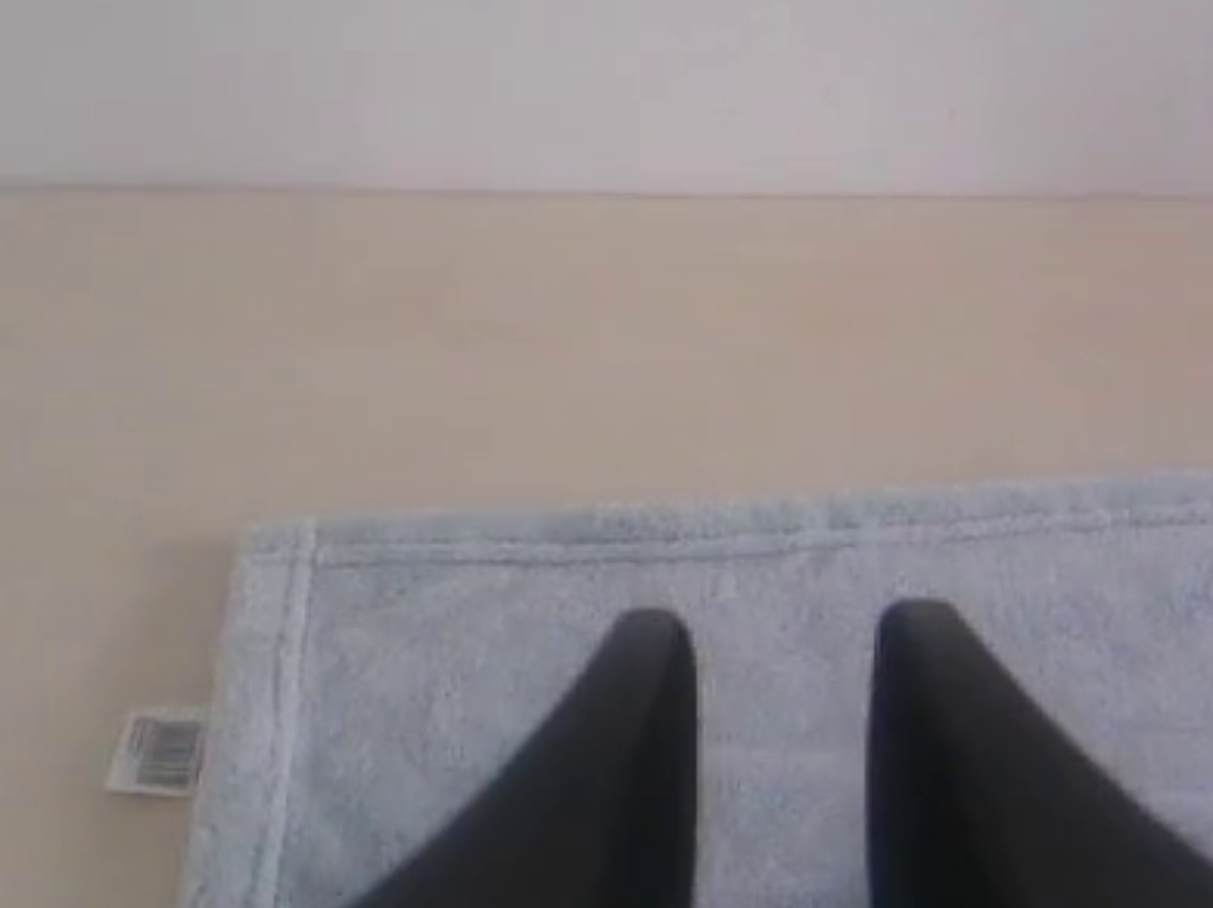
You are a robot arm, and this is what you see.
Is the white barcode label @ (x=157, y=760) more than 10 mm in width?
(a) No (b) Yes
(b)
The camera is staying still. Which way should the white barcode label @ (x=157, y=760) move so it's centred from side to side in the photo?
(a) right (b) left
(a)
